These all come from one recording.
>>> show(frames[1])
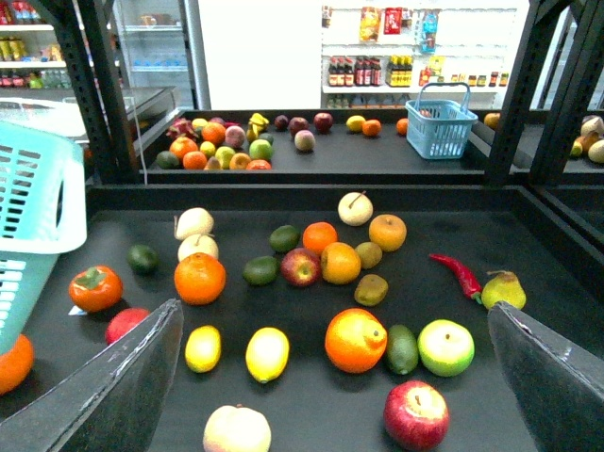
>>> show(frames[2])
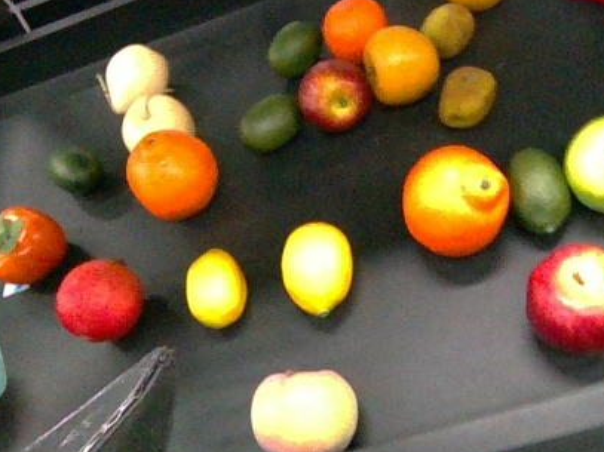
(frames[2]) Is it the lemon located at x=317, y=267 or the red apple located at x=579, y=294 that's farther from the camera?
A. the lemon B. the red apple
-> A. the lemon
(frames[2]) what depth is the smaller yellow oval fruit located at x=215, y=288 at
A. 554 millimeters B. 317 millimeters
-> A. 554 millimeters
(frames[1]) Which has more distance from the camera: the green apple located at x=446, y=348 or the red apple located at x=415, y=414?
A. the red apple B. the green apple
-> B. the green apple
